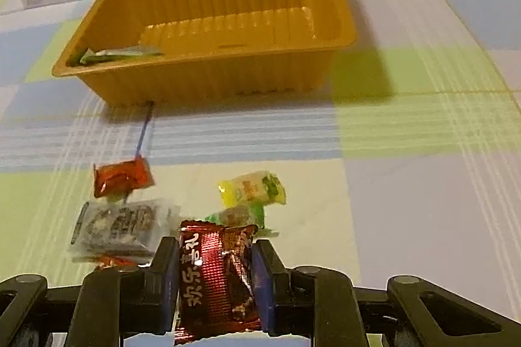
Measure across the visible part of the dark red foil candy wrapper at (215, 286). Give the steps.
Physical span: about 3.4 cm
Edges: (212, 223), (219, 335)
Span in pixels = sqrt((219 - 212)^2 + (335 - 223)^2) = 112 px
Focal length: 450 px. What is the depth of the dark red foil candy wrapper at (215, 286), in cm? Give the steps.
Distance = focal length * physical span / span in pixels = 450 * 3.4 / 112 = 13.7 cm
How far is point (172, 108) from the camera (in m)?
0.421
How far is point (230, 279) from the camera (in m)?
0.127
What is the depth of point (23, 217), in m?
0.355
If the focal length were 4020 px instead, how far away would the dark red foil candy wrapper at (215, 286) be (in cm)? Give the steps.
Distance = focal length * physical span / span in pixels = 4020 * 3.4 / 112 = 122.0 cm
